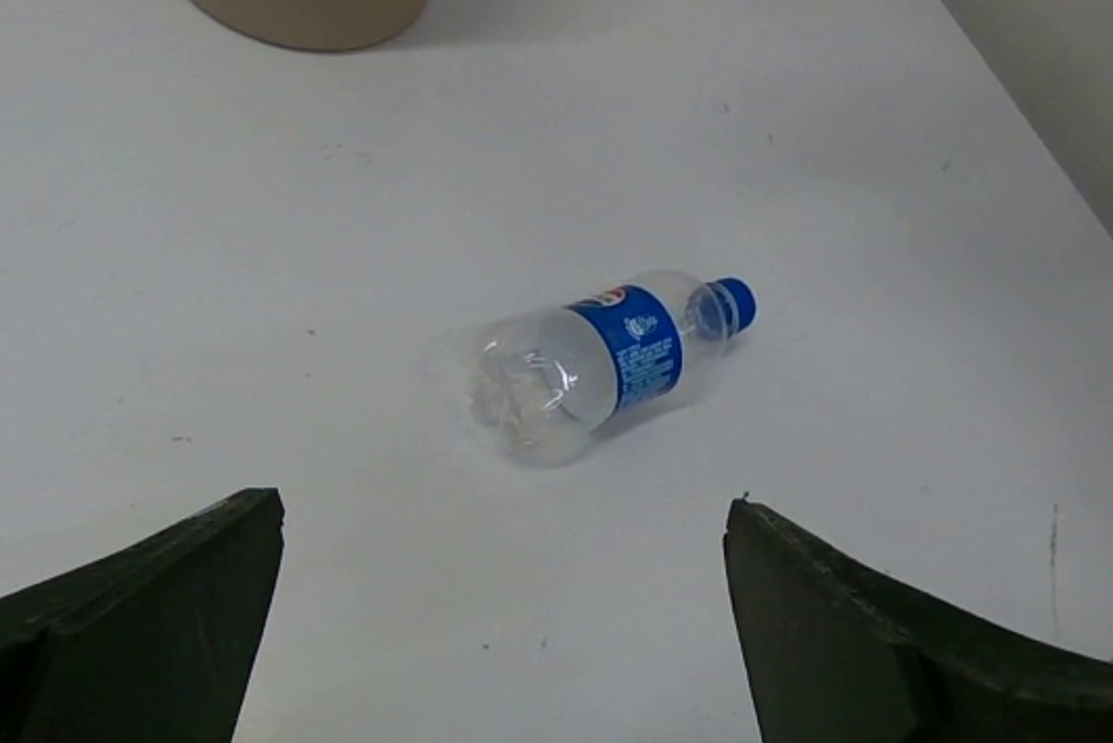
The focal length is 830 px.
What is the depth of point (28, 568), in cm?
30.8
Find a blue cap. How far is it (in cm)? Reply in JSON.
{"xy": [733, 291], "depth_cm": 42.9}
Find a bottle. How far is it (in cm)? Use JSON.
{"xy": [557, 373], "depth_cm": 36.0}
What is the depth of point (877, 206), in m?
0.552
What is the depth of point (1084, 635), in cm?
44.4
